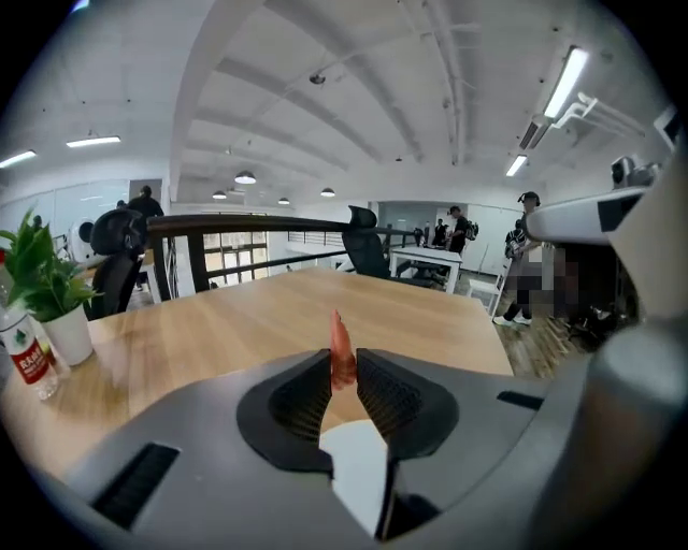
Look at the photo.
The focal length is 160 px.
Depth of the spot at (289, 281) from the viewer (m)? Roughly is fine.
Looks like 0.6 m.
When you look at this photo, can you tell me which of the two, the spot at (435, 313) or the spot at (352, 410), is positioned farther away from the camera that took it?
The spot at (435, 313), I'd say.
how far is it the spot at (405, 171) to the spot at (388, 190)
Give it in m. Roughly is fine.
About 0.9 m apart.
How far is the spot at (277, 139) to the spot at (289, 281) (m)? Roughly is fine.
My estimate is 4.9 m.
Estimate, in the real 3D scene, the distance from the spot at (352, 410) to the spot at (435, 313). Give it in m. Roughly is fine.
The distance is about 0.4 m.
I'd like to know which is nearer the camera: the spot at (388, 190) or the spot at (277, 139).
The spot at (277, 139) is the nearer one.
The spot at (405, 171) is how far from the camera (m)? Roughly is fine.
4.8 m or so.
